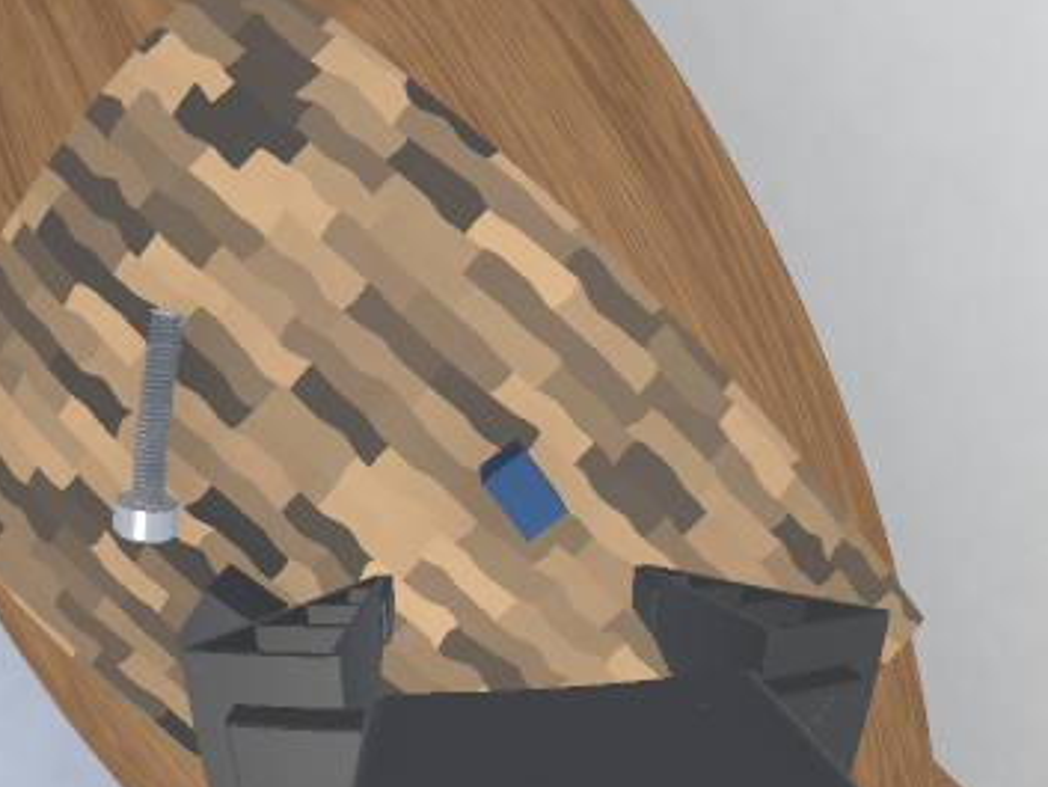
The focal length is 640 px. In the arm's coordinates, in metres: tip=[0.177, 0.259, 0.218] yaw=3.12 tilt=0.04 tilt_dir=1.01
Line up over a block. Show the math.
Block: pixel (521, 491)
Where the gripper would land: (484, 450)
Error right in the picture: about 0.016 m
Error up in the picture: about -0.014 m
Picture right, in the arm's axes = (cos(yaw), sin(yaw)) = (cos(3.12), sin(3.12)) = (-1.000, 0.022)
Picture up, in the arm's axes = (-sin(yaw), cos(yaw)) = (-0.022, -1.000)
Move = error right * picture right + error up * picture up = 0.016 * (-1.000, 0.022) + (-0.014) * (-0.022, -1.000) = (-0.016, 0.014) m
Target = tip + move = (0.177, 0.259) + (-0.016, 0.014) = (0.161, 0.273) m
Length of the move = sqrt((-0.016)^2 + 0.014^2) = 0.021 m
Already lined up (within 0.02 m)? 0.021 >= 0.02, so no
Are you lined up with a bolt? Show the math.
Bolt: pixel (146, 500)
Where the gripper would land: (484, 450)
Error right in the picture: about -0.184 m
Error up in the picture: about -0.021 m
Picture right, in the arm's axes = (cos(yaw), sin(yaw)) = (cos(3.12), sin(3.12)) = (-1.000, 0.022)
Picture up, in the arm's axes = (-sin(yaw), cos(yaw)) = (-0.022, -1.000)
Move = error right * picture right + error up * picture up = -0.184 * (-1.000, 0.022) + (-0.021) * (-0.022, -1.000) = (0.184, 0.017) m
Target = tip + move = (0.177, 0.259) + (0.184, 0.017) = (0.361, 0.276) m
Length of the move = sqrt(0.184^2 + 0.017^2) = 0.185 m
Lined up (within 0.02 m)? 0.185 >= 0.02, so no
